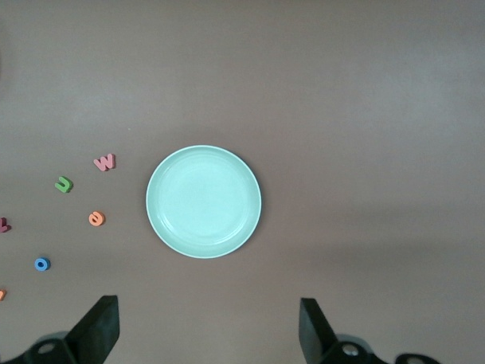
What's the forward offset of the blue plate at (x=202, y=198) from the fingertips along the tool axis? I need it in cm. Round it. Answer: 39 cm
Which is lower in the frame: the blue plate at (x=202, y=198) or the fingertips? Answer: the fingertips
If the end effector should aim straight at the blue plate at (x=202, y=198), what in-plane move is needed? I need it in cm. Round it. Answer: left: 4 cm and up: 0 cm
